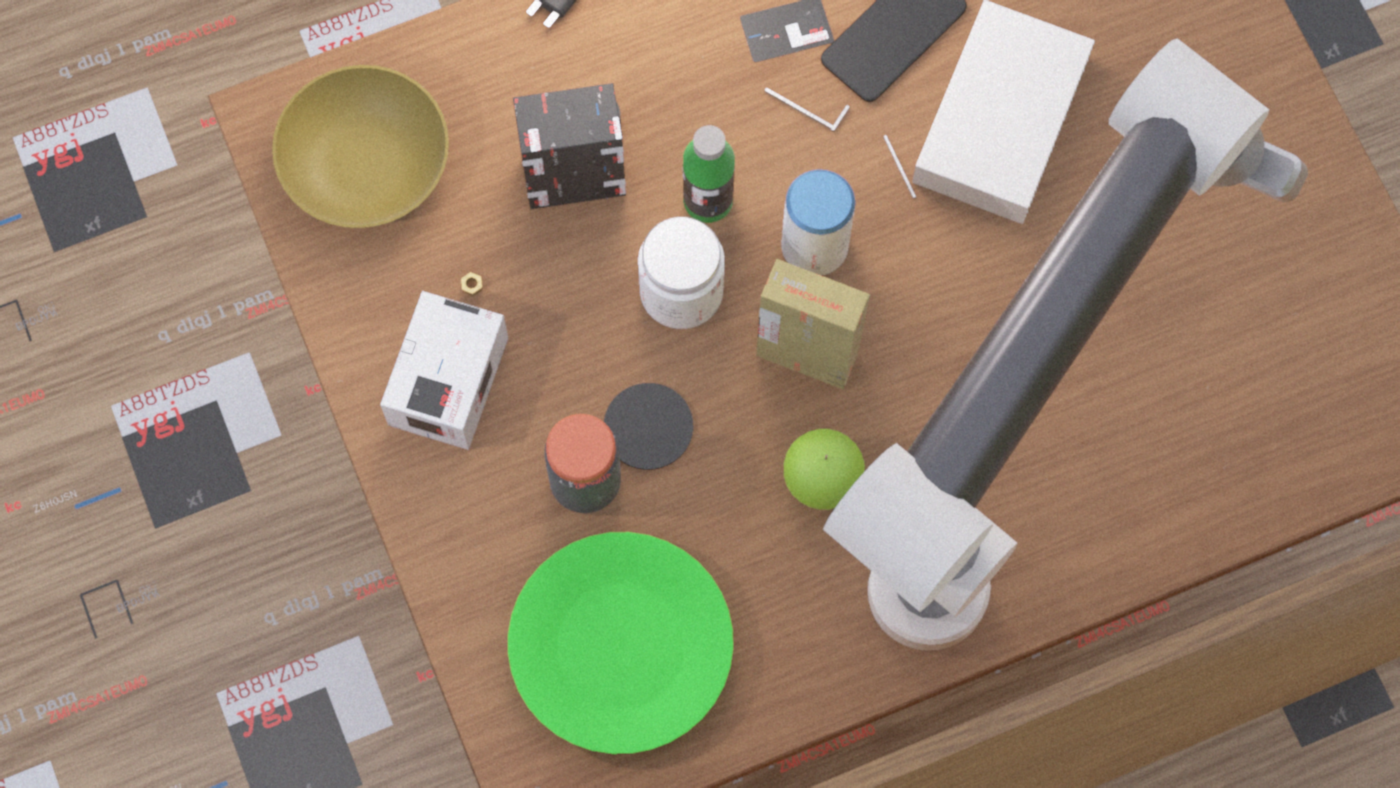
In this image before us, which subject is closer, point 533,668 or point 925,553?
point 925,553

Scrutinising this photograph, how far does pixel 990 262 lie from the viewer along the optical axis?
2.508 metres

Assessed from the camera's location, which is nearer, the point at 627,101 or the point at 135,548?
the point at 627,101

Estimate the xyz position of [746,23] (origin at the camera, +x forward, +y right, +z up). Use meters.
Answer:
(2.584, 0.047, 0.377)

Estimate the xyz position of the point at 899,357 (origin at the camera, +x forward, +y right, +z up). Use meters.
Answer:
(2.478, 0.195, 0.036)

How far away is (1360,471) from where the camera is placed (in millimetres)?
2445

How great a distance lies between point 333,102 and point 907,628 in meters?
0.777

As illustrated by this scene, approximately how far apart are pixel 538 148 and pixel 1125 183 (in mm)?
640

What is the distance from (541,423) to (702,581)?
0.225 metres

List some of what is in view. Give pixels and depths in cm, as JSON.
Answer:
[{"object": "phone", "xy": [888, 42], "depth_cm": 257.0}, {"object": "bottle", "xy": [708, 175], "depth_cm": 241.2}]

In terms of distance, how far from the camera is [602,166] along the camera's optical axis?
2.447m

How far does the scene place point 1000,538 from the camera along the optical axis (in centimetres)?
220.4

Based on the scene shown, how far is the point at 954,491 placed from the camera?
6.154ft

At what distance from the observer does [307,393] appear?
311.0 cm

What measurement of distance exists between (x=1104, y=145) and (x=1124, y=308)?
174 mm

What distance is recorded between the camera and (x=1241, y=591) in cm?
304.0

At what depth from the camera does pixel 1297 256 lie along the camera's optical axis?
251.1cm

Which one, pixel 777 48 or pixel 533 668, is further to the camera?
pixel 777 48
